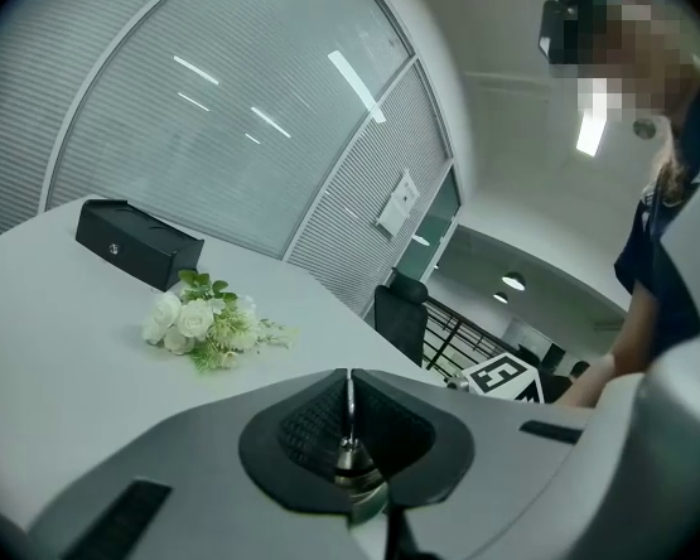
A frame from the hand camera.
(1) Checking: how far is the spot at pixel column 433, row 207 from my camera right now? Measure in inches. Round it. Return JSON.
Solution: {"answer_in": 74}
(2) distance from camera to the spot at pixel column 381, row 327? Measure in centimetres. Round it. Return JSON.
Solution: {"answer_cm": 96}
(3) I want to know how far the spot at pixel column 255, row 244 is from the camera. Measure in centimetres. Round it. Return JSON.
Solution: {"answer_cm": 84}
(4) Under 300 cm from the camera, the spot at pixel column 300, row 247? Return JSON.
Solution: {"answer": true}
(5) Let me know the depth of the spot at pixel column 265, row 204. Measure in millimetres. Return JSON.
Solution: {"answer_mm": 788}
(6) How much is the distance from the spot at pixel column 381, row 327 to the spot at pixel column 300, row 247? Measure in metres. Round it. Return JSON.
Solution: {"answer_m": 0.61}
